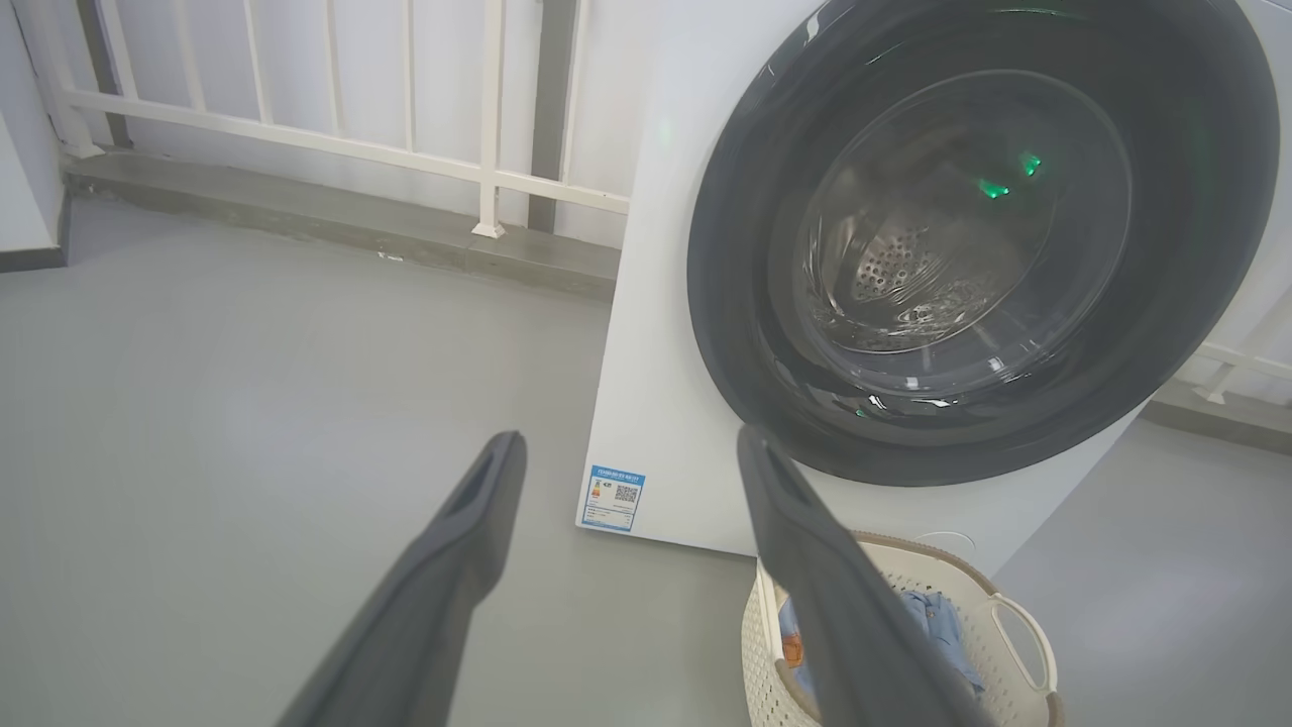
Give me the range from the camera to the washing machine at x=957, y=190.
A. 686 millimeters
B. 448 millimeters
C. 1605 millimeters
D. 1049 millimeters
B.
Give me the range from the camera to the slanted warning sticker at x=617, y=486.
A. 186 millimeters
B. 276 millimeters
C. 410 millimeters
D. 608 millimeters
D.
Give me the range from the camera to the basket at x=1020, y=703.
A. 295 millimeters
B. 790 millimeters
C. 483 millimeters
C.
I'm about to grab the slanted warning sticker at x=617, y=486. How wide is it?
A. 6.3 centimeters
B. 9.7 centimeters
A.
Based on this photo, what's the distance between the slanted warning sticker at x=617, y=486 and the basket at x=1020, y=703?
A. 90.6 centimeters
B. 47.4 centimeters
B.
